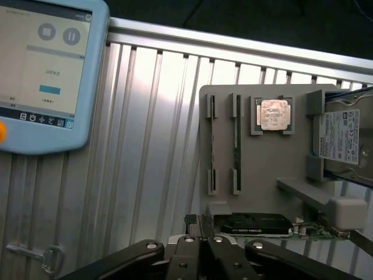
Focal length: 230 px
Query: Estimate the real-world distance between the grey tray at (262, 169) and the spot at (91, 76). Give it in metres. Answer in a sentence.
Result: The actual distance between the grey tray at (262, 169) and the spot at (91, 76) is close to 0.282 metres.
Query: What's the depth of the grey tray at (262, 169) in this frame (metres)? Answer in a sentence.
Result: From the lens, the grey tray at (262, 169) is about 0.349 metres away.
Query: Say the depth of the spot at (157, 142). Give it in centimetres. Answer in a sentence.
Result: Seen from the camera, the spot at (157, 142) lies at a depth of 35.4 centimetres.
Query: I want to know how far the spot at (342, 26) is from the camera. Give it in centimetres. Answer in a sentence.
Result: The spot at (342, 26) has a depth from the camera of 117.7 centimetres.
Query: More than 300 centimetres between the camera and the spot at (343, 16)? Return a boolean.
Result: False
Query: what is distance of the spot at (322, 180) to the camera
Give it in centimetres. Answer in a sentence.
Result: Looking through the camera, the spot at (322, 180) is about 31.4 centimetres away.
